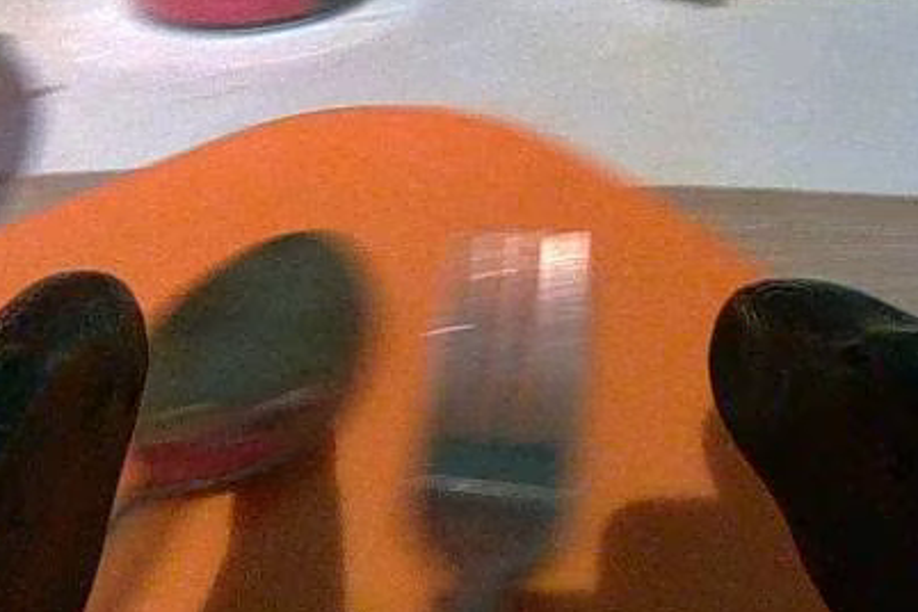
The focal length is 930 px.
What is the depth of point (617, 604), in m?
0.122
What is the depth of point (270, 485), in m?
0.145
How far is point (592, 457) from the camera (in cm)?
14.0
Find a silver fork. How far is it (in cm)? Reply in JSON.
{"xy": [505, 339], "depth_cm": 15.8}
